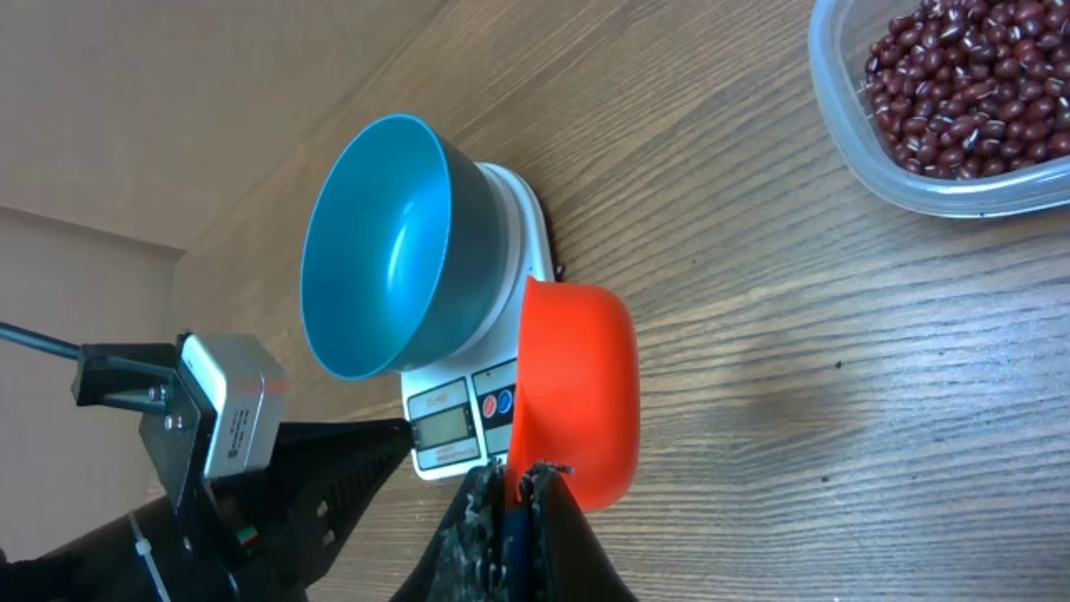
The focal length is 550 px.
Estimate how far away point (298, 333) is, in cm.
60.3
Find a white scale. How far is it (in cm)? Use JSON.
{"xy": [458, 392], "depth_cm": 37.9}
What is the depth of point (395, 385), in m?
0.47
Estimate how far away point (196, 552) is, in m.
0.21
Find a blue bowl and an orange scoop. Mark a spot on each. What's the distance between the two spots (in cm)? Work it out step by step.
Blue bowl: pixel (403, 261), depth ~ 41.3 cm
Orange scoop: pixel (577, 382), depth ~ 12.1 cm
Gap in the image plane ~ 11.6 cm
Depth gap = 41.3 - 12.1 = 29.2 cm
Distance = sqrt(gap in the image plane**2 + depth gap**2) = sqrt(11.6**2 + 29.2**2) = 31.4 cm
